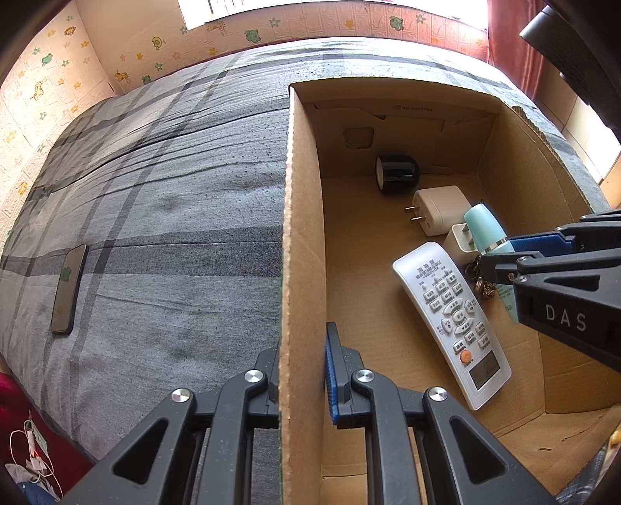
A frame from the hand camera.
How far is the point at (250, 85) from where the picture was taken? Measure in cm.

40.9 cm

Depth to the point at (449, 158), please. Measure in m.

0.212 m

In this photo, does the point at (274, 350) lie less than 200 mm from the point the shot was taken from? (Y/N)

Y

